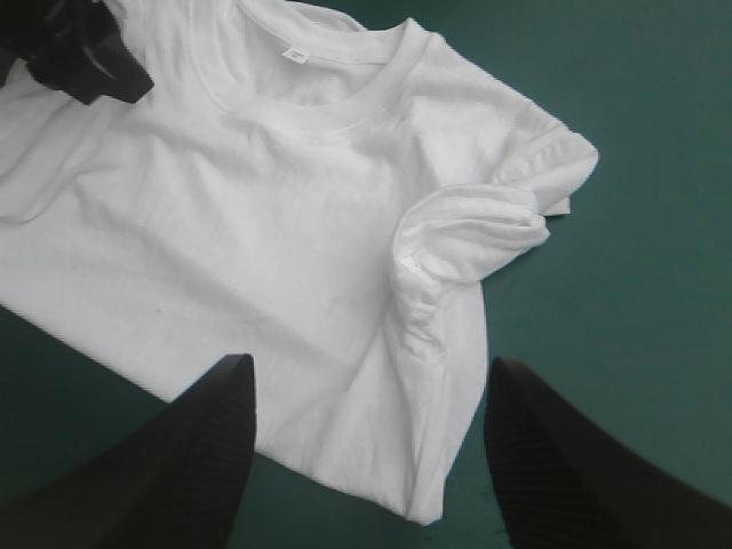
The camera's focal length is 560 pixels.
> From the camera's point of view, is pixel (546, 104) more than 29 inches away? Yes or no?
No.
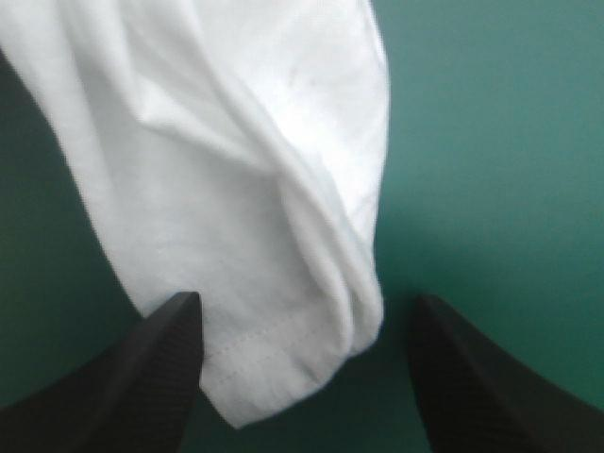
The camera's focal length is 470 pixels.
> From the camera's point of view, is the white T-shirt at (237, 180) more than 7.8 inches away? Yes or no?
No.
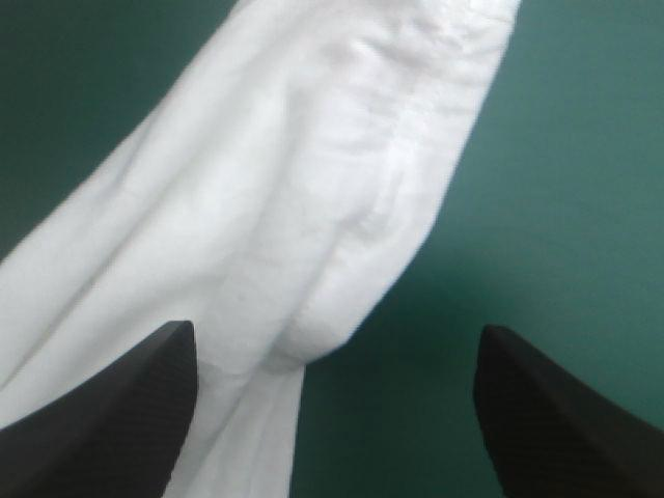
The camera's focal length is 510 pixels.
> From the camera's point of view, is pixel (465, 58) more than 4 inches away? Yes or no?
Yes.
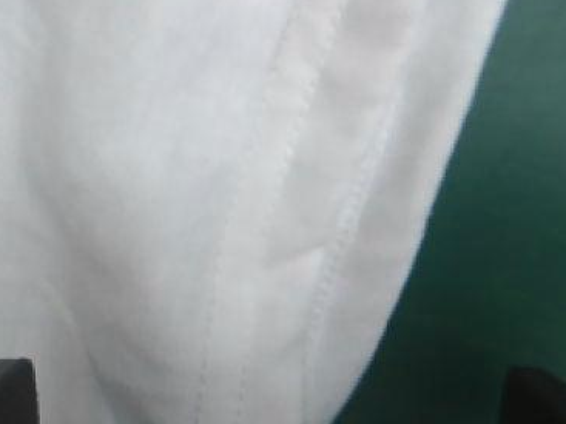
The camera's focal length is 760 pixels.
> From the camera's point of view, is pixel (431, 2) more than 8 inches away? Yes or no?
No.
